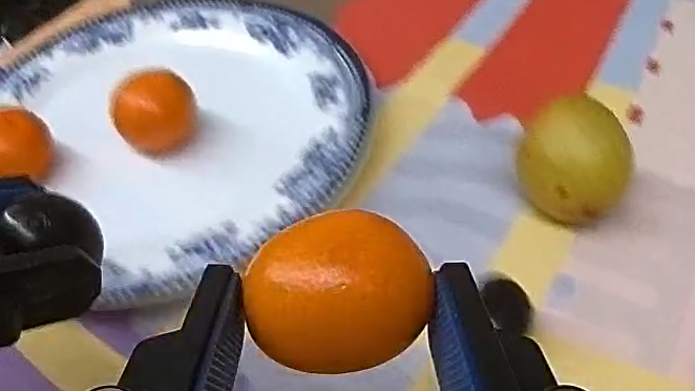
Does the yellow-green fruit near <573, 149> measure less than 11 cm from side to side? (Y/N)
Y.

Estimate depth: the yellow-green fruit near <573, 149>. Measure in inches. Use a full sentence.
The depth of the yellow-green fruit near <573, 149> is 8.9 in.

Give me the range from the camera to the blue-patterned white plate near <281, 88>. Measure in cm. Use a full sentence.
The estimated depth of the blue-patterned white plate near <281, 88> from the camera is 32.3 cm.

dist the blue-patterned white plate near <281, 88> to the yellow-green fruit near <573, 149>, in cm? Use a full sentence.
The distance from the blue-patterned white plate near <281, 88> to the yellow-green fruit near <573, 149> is 15.1 cm.

